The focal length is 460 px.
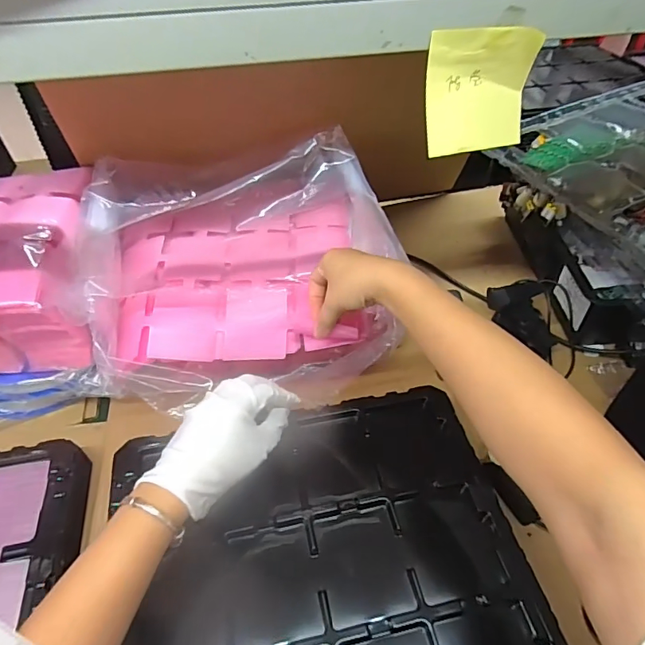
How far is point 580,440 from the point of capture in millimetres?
270

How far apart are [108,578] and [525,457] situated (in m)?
0.30

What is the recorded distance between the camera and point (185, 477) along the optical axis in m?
0.38

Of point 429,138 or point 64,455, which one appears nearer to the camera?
point 429,138

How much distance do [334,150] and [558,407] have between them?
47.1 centimetres

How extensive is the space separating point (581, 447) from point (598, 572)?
6.5 centimetres

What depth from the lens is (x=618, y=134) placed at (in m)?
0.66

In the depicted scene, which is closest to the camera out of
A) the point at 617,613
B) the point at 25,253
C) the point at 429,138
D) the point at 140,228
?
the point at 617,613

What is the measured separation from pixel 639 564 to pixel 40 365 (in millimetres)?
588

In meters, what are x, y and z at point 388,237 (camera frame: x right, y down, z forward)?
(0.078, -0.100, 0.545)

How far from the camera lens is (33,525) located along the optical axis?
1.547ft

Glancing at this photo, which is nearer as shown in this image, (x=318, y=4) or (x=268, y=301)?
(x=318, y=4)

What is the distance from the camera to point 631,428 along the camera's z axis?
543 mm

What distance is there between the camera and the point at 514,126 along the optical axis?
33.5 centimetres

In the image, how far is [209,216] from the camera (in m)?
0.65

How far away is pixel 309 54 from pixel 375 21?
0.144 feet

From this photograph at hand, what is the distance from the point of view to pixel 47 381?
1.837 feet

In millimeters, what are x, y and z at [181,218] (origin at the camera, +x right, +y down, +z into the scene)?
(-198, -146, 646)

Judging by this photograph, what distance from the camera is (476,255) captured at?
2.598 ft

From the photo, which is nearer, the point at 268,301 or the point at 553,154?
the point at 268,301

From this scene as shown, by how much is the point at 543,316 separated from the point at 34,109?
31.55 inches

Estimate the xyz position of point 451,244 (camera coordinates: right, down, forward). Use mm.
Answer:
(232, -140, 826)

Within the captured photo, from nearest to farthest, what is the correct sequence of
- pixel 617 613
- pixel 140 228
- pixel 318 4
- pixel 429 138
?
pixel 617 613
pixel 318 4
pixel 429 138
pixel 140 228
